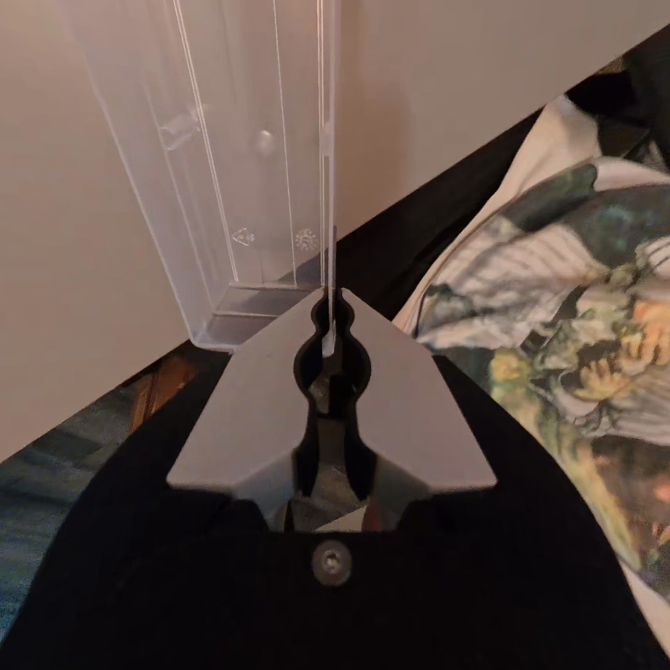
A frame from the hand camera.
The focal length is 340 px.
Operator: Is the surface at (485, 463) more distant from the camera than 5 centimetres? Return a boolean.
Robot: True
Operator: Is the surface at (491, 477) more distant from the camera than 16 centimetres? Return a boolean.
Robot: False
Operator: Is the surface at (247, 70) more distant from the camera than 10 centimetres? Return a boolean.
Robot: True
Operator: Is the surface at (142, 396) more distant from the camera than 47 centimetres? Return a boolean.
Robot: True
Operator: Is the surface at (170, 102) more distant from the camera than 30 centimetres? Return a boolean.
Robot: False
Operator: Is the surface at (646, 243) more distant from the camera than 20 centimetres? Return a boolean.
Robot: True
